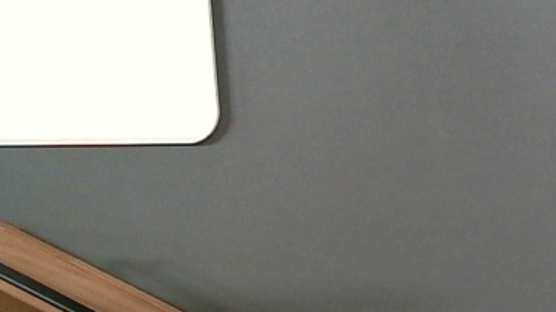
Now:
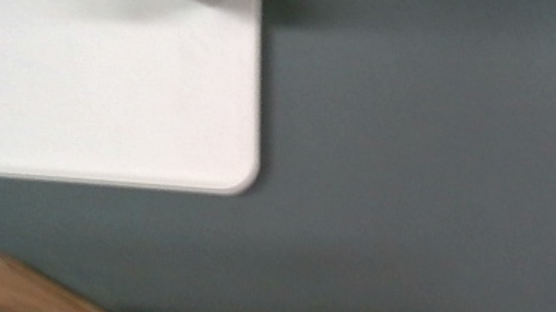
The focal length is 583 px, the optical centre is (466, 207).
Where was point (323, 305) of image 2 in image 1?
[288, 243]
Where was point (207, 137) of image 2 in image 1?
[170, 95]
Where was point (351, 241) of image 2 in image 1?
[309, 180]
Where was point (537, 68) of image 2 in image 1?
[462, 1]
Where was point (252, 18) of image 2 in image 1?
out of view
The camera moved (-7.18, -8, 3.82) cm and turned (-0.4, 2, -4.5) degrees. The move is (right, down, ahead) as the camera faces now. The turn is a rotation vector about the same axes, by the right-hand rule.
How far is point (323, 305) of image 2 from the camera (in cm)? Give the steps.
In image 1: (288, 243)
Lens distortion: small
With the camera's turn undone = (288, 243) rotated by (0.4, -2, 4.5) degrees = (263, 224)
Parallax in y = 224 - 305 = -81 px
Pixels from centre = 224 - 207 = 17 px
Depth = (focal length * move down - pixels from centre * move ahead) / parallax = (583 * (-8) - 17 * 3.82) / (-81) = (-4664 - 64.94) / (-81) = -4728.94 / (-81) = 58.4 cm
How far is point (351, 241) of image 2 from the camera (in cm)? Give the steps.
In image 1: (309, 180)
Lens distortion: small
With the camera's turn undone = (309, 180) rotated by (0.4, -2, 4.5) degrees = (290, 162)
Parallax in y = 162 - 241 = -79 px
Pixels from centre = 162 - 207 = -45 px
Depth = (focal length * move down - pixels from centre * move ahead) / parallax = (583 * (-8) - (-45) * 3.82) / (-79) = (-4664 - (-171.9)) / (-79) = -4492.1 / (-79) = 56.9 cm
